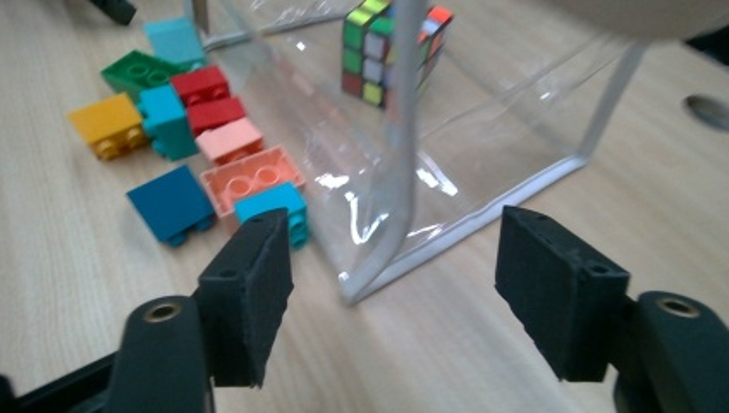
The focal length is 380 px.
The distance between the lens and the surface at (x=551, y=258) is 7.7 cm.
Along the camera's viewing axis, the surface at (x=435, y=308) is 19.5 cm out.
Of the surface at (x=693, y=150) and the surface at (x=485, y=314), the one farther from the camera is the surface at (x=693, y=150).
The estimated depth of the surface at (x=365, y=341) from the camera is 18.2 cm.
Looking through the camera, the surface at (x=398, y=276) is about 20.1 cm away.
